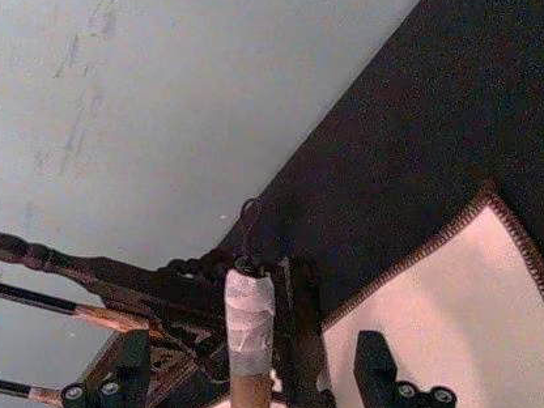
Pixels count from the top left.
Query: Which is farther from the spot the photo was taken from, the whitish taped end cap at (250, 313) or the spot at (28, 148)?
Result: The spot at (28, 148)
Query: What's farther from the viewpoint: the spot at (375, 377) or the spot at (67, 37)?
Result: The spot at (67, 37)
Query: Depth of the spot at (58, 307) from the viewer?
Result: 24 centimetres
Query: What's the depth of the spot at (247, 394) in this frame?
Result: 15 centimetres
